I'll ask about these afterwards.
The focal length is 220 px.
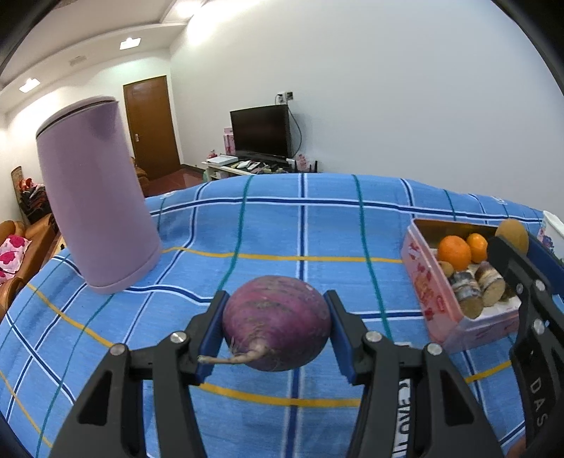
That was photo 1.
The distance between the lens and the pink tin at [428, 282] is sixteen centimetres.
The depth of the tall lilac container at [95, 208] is seventeen centimetres.
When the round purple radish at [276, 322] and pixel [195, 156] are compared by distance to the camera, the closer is the round purple radish at [276, 322].
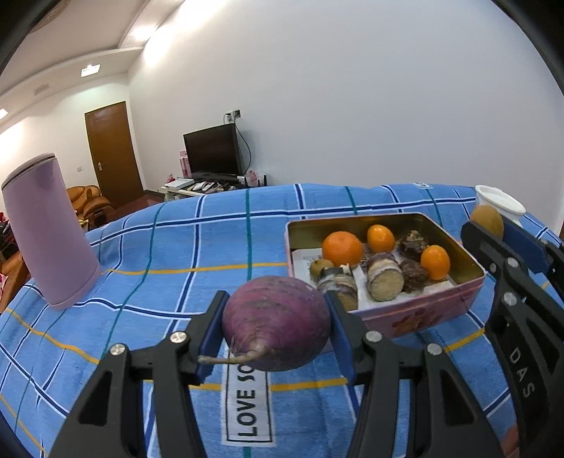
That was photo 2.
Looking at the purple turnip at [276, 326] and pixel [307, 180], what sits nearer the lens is the purple turnip at [276, 326].
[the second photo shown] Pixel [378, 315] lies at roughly fourteen centimetres from the camera.
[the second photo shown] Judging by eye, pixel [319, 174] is one hundred thirty-eight centimetres from the camera.
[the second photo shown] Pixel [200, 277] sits twenty-six centimetres from the camera.
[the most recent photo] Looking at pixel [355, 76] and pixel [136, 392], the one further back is pixel [355, 76].
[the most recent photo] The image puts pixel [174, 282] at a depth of twenty-five centimetres.
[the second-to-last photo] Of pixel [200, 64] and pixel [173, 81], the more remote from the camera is pixel [173, 81].
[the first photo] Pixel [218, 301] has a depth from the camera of ten centimetres.
